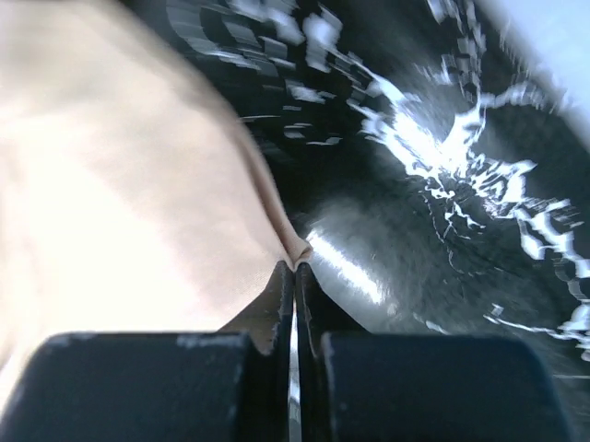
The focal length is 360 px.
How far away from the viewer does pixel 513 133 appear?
0.525ft

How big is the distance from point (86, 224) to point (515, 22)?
0.231m

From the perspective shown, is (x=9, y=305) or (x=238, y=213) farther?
(x=9, y=305)

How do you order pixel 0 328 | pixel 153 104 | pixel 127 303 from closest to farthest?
1. pixel 153 104
2. pixel 127 303
3. pixel 0 328

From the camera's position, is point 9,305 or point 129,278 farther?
point 9,305

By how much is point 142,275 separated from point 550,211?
22.0cm

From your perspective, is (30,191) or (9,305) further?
(9,305)

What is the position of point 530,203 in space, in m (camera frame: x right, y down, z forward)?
(0.111, -0.010, 0.171)

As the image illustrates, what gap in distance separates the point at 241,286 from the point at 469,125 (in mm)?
142

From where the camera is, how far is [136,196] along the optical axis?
190 millimetres

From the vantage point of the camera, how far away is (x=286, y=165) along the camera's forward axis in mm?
183

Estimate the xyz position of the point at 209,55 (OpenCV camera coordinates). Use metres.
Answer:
(-0.042, -0.079, 0.168)

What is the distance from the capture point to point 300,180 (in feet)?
0.606

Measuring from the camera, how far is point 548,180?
0.543ft

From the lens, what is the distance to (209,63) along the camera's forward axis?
0.554ft

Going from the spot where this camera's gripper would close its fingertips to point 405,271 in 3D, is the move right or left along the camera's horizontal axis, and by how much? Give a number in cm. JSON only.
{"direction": "right", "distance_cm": 5.9}

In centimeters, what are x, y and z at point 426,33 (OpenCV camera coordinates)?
(5.4, -8.1, 15.0)

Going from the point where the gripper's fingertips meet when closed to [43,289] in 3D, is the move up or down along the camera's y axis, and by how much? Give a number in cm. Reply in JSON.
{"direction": "down", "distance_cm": 2.2}

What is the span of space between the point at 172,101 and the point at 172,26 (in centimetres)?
3.4

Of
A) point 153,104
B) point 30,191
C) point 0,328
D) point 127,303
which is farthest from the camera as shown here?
point 0,328

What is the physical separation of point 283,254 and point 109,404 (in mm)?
154

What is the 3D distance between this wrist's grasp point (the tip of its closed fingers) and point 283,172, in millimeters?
58

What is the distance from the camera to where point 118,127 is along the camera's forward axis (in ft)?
0.586

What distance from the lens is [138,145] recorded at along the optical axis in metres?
0.180

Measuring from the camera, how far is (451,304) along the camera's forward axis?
19.9cm

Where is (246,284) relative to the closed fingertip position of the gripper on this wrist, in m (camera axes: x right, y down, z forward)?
(-0.027, 0.014, 0.053)

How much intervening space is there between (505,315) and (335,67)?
0.159 metres
